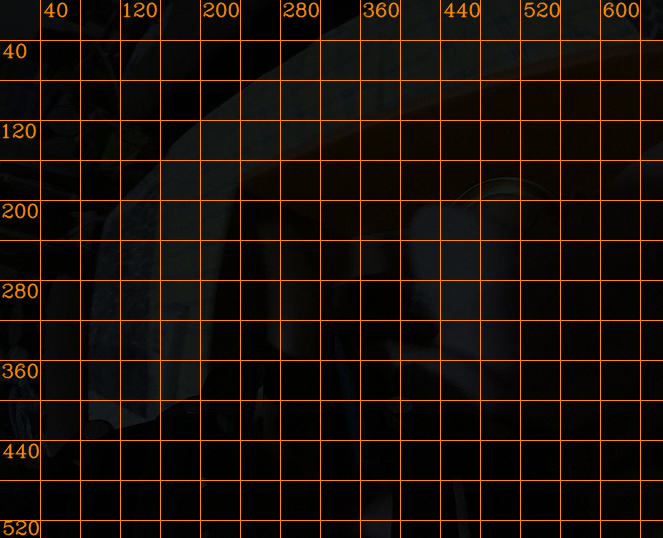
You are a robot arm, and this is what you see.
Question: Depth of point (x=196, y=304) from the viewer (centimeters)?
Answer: 30.4cm

